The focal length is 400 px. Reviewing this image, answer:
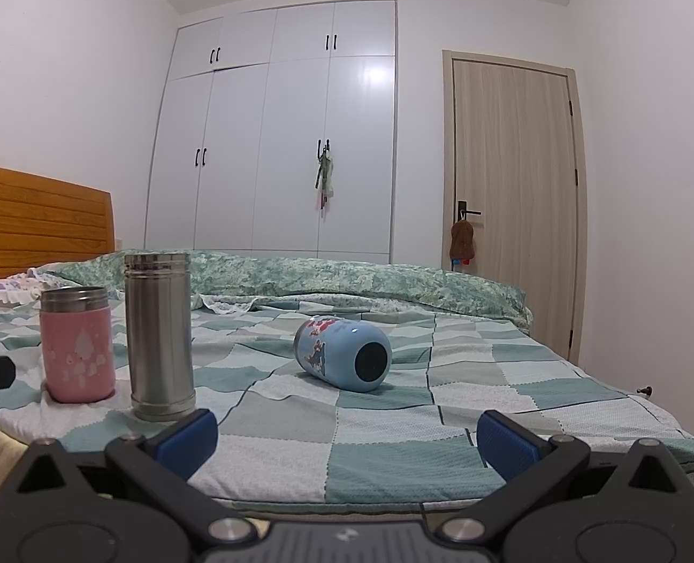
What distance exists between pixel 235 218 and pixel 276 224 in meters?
0.293

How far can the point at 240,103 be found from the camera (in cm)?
250.4

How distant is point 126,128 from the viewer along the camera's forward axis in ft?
7.439

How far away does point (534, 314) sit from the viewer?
223.6 cm

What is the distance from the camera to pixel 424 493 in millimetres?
182

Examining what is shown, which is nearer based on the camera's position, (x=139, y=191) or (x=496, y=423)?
(x=496, y=423)

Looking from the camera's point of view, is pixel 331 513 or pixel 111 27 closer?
pixel 331 513

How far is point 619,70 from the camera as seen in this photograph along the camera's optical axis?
1.611m

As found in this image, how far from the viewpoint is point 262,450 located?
0.254m

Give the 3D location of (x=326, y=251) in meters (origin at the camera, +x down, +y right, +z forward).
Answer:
(-0.186, -0.127, 2.416)

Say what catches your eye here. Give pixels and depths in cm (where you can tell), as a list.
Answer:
- wooden headboard (10, 222)
- pink cup (76, 345): 31.3 cm
- checked teal quilt (455, 387): 42.7 cm
- steel cup (159, 334): 31.3 cm

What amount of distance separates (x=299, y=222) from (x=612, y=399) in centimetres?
224.7

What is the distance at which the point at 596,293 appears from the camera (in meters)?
2.059

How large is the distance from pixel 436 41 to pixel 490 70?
41.6 centimetres

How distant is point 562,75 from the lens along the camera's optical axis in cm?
218.0

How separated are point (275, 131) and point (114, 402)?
2.418 m

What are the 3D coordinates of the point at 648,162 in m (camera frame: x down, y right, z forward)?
(-0.624, 1.464, 1.469)

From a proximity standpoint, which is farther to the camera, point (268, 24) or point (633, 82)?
point (268, 24)
